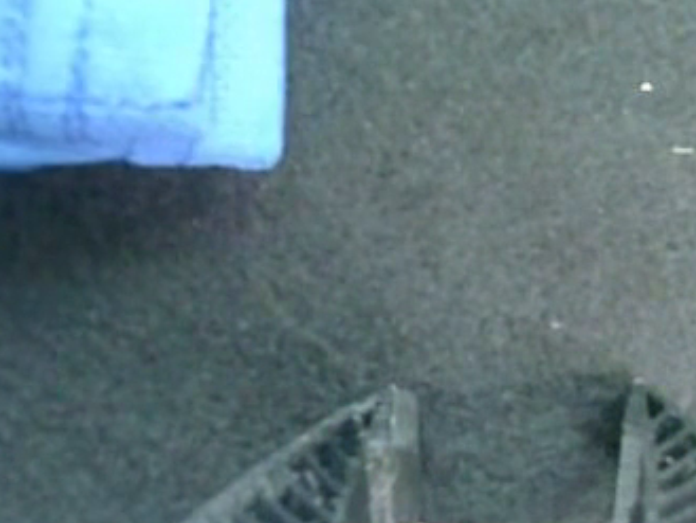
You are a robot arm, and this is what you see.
If I'm looking through this camera, how far away is pixel 371,197? Reply in plain English. Answer: Depth: 122mm.
Please tell me the depth of pixel 455,238 as seen from the camera. Reply in plain English. Answer: Estimated at 121mm.
What's the range from the camera to pixel 690,39? Reply in plain English. Answer: Pixel 690,39 sits about 118mm away.
Along the viewing direction, how far away is pixel 580,51? Reply in plain English. Answer: 119mm or so.
